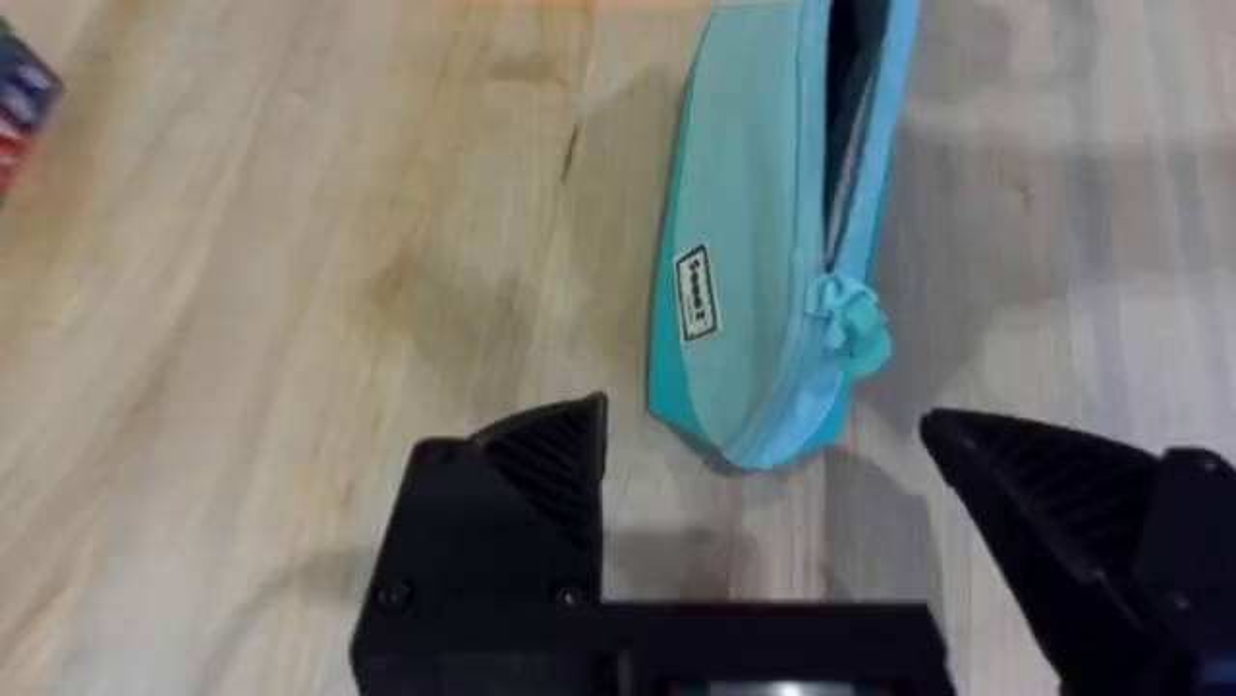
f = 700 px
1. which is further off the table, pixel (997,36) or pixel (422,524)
Pixel (422,524).
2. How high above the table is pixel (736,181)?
Approximately 3.1 inches.
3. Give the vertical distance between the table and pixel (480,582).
Approximately 7.1 inches.
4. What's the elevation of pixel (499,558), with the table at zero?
Approximately 7.0 inches.
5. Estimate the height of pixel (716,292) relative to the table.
Approximately 2.3 inches.
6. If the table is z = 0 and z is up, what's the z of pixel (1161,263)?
Approximately 0.0 inches.
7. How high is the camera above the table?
Approximately 10.8 inches.
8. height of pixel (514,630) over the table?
Approximately 7.4 inches.
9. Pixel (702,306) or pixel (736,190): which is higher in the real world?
Pixel (736,190).
